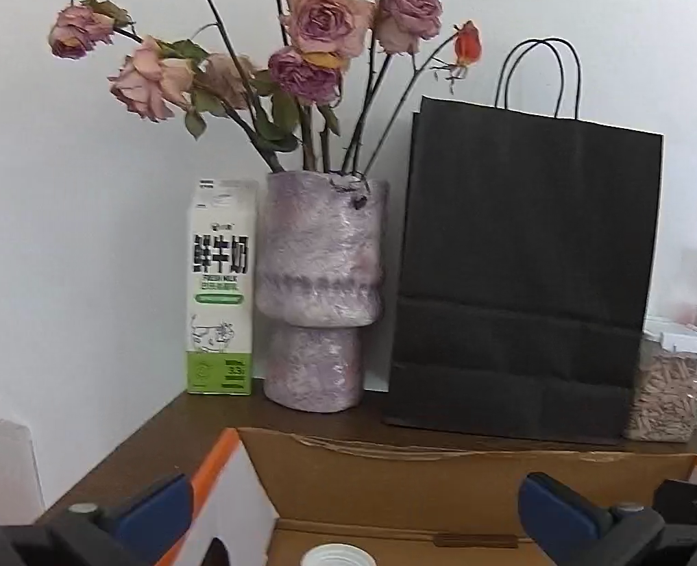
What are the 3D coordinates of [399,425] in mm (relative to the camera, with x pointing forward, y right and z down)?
(505, 52, 144)

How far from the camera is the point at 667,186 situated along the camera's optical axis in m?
0.547

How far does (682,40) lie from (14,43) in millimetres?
971

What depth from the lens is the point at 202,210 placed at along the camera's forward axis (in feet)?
1.718

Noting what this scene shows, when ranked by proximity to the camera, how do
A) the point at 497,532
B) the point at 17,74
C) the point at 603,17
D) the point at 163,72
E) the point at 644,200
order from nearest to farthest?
the point at 497,532, the point at 163,72, the point at 644,200, the point at 603,17, the point at 17,74

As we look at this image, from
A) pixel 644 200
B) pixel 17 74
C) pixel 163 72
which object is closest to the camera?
pixel 163 72

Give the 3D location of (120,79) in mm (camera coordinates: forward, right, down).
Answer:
(377, -189, -176)

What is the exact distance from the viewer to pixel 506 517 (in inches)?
11.96

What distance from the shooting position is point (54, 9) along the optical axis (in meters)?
0.615

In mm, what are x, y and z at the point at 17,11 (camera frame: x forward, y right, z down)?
(622, -533, -465)

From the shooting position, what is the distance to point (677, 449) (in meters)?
0.459

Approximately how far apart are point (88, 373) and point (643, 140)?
0.768 meters

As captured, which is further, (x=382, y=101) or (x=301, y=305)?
(x=382, y=101)

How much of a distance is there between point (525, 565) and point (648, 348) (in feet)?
0.985

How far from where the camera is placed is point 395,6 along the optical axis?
0.391 meters

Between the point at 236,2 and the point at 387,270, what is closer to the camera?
the point at 387,270

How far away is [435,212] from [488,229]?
5.5 cm

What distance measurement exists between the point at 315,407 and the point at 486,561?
0.271 meters

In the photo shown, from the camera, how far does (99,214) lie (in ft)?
2.115

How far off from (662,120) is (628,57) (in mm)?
90

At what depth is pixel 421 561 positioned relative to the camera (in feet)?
0.930

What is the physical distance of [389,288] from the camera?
1.783 ft

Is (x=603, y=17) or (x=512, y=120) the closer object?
(x=512, y=120)
